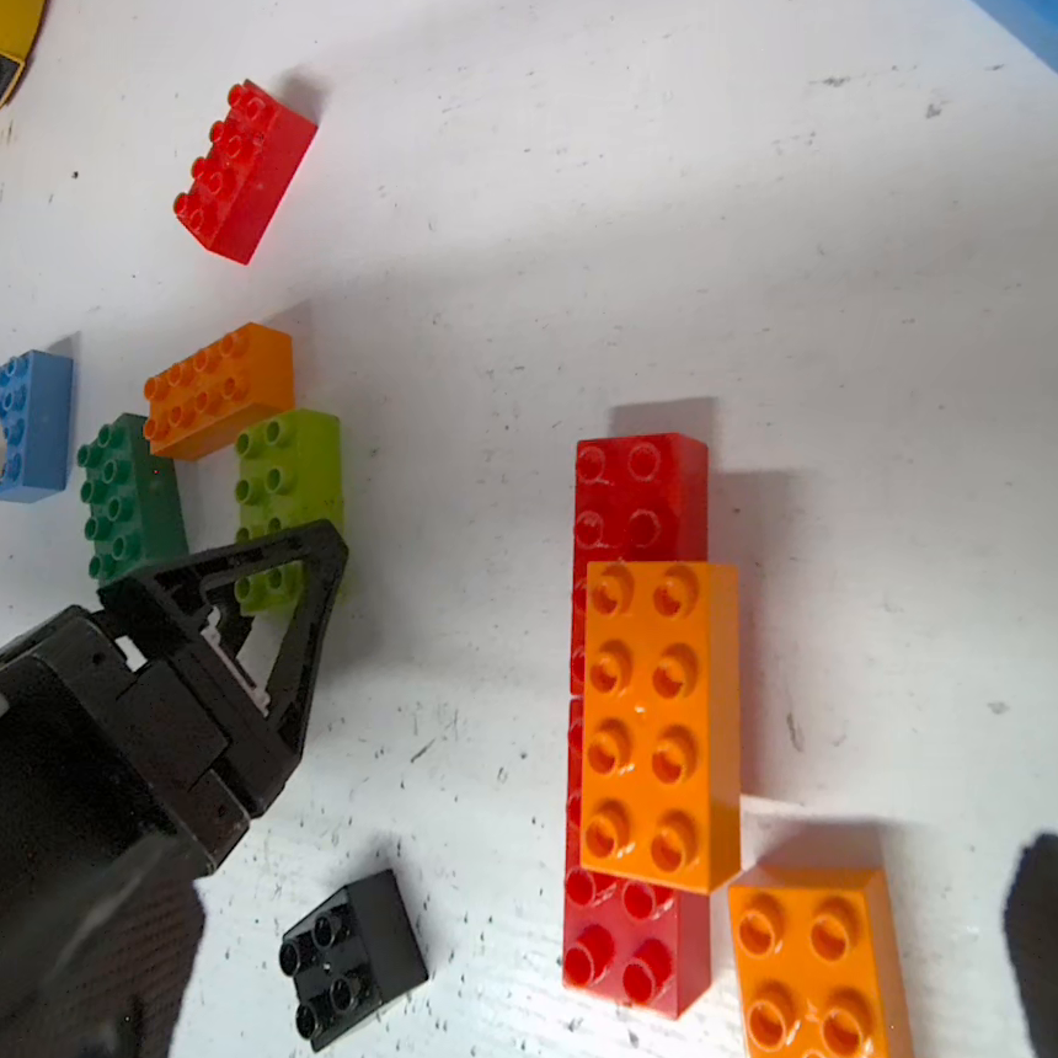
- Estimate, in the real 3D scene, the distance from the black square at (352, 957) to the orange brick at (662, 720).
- 5.2 in.
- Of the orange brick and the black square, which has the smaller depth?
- The orange brick.
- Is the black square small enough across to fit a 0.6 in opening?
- No.
